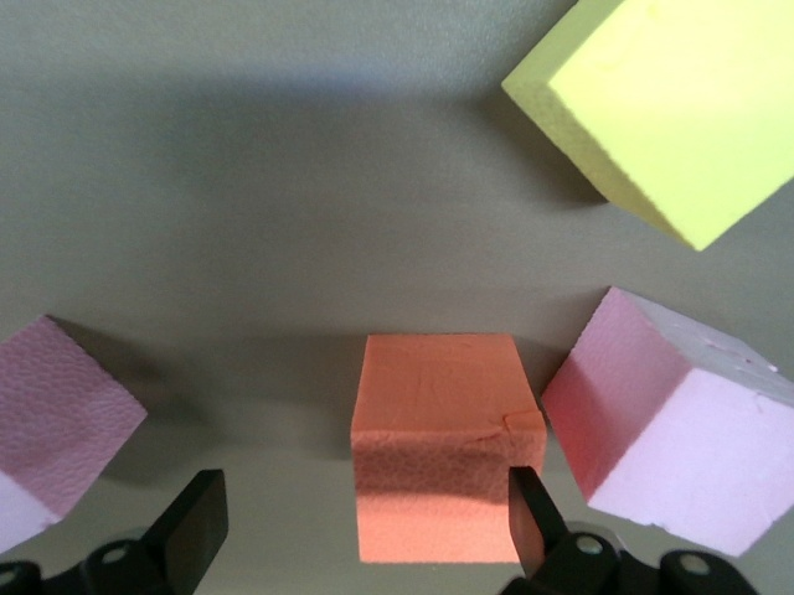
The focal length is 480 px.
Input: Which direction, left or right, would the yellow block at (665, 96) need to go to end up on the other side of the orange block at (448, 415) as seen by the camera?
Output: left
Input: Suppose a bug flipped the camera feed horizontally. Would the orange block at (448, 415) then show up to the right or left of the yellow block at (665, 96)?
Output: right
